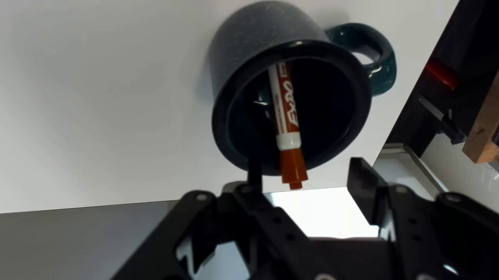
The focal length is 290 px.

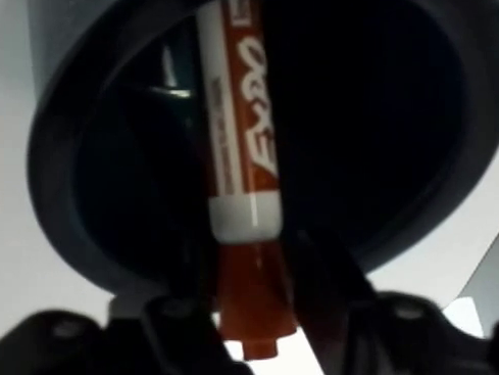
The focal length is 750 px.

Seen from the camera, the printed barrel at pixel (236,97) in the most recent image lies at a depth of 16.5 cm.
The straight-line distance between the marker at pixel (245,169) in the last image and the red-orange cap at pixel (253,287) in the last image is 2.7 cm.
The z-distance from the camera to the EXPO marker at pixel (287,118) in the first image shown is 18.9 cm.
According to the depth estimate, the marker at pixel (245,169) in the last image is 16.7 cm from the camera.
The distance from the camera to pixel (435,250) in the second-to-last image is 8.2 cm.
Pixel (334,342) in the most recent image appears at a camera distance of 15.1 cm.
